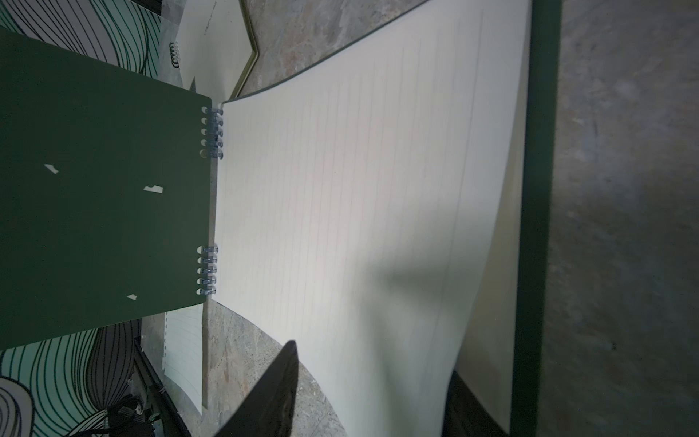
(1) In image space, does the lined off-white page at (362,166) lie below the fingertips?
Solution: No.
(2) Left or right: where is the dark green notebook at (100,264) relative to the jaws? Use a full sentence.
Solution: In this image, the dark green notebook at (100,264) sits on the gripper's left.
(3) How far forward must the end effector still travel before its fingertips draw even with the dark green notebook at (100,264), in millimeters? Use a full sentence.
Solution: Along the gripper's pointing direction, the dark green notebook at (100,264) lies ahead of the fingertips by 95 mm.
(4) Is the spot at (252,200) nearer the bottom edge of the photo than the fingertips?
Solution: No.
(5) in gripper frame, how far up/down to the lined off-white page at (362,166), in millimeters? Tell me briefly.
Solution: Move 53 mm up.
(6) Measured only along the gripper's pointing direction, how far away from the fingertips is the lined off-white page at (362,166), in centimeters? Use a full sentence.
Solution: In the pointing direction, the distance still to close between the jaws and the lined off-white page at (362,166) is 6.0 cm.
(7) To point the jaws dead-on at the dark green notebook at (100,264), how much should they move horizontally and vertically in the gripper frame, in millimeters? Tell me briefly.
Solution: Go 206 mm left and 33 mm down.
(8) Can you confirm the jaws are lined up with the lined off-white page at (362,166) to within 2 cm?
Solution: no
